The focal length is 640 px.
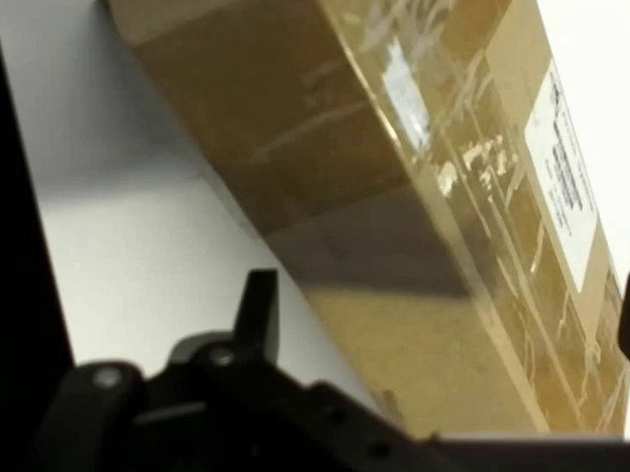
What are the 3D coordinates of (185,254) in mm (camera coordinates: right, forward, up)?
(-51, 249, -7)

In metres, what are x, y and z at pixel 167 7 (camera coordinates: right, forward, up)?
(-0.030, 0.128, 0.046)

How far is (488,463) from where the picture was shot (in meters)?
0.09

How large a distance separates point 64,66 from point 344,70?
11.9cm

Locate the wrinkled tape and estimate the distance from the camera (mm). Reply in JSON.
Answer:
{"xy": [450, 3], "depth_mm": 169}

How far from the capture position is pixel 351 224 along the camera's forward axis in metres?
0.16

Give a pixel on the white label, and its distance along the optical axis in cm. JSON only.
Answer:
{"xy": [561, 177], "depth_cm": 23.4}

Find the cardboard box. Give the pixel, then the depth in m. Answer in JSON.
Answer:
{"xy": [359, 168], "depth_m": 0.145}

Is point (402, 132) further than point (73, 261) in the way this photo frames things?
No

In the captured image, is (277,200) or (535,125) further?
(535,125)

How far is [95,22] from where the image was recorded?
0.21 metres

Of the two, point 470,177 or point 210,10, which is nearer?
point 210,10

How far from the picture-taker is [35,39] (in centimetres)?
20.2

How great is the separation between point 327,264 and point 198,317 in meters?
0.11

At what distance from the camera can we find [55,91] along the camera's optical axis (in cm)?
20.9

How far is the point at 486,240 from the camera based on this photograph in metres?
0.18

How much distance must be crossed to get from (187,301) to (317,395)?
0.17 metres

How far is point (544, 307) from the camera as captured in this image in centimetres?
21.3

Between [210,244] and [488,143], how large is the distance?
11.9 cm

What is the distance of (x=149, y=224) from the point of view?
0.24 m
